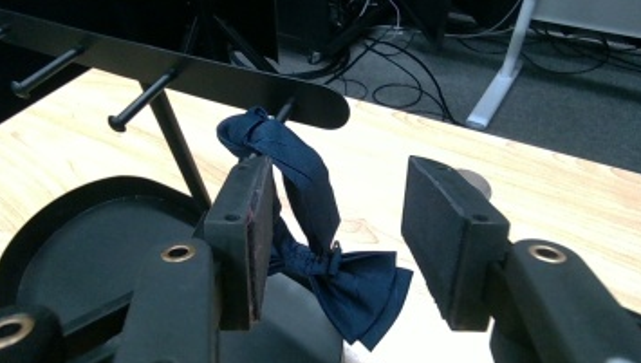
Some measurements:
What's the distance from my viewpoint to the bar at (195,67)? Answer in cm. approx. 18.0 centimetres
What's the distance from my viewpoint to the point at (136,27)? Answer in cm. approx. 117.7 centimetres
What's the distance from my viewpoint to the point at (418,22)? Answer in cm. approx. 162.8 centimetres
What's the distance from my viewpoint to the point at (473,24)? Answer in cm. approx. 182.2 centimetres
What's the distance from my viewpoint to the point at (430,356)? Answer in cm. approx. 26.5 centimetres
